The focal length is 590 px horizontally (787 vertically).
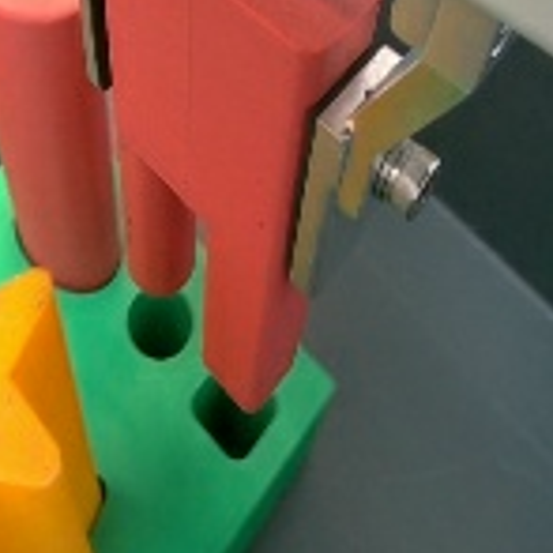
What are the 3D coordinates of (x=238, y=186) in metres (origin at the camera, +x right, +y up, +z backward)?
(-0.009, 0.015, -0.130)

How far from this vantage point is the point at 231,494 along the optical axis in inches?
8.19

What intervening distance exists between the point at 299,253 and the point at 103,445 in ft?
0.36

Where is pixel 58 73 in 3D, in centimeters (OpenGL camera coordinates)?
(-6.4, 4.5, -16.4)

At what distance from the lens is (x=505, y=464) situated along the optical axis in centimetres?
28.5

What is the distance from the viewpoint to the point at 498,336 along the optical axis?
0.32 m

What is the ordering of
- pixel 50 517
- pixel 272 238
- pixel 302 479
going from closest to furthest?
pixel 50 517
pixel 272 238
pixel 302 479

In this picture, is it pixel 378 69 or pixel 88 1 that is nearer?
pixel 378 69

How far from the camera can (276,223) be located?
0.13 m

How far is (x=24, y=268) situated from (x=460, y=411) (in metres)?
0.21

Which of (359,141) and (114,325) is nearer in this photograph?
(359,141)

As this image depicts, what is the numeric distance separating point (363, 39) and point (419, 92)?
0.051 feet

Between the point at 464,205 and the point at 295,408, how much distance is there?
161 millimetres

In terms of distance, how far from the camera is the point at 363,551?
10.14 inches

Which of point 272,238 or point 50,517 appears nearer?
point 50,517

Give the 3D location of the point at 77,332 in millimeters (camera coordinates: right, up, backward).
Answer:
(-79, -17, -224)

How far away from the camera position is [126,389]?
8.57 inches

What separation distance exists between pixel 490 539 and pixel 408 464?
0.04 meters

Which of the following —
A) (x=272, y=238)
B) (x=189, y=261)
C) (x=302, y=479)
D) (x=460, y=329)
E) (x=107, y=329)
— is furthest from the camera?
(x=460, y=329)

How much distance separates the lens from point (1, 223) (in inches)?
9.49

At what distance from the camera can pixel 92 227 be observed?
21.2 cm

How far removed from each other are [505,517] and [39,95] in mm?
233

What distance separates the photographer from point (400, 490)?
0.892 ft
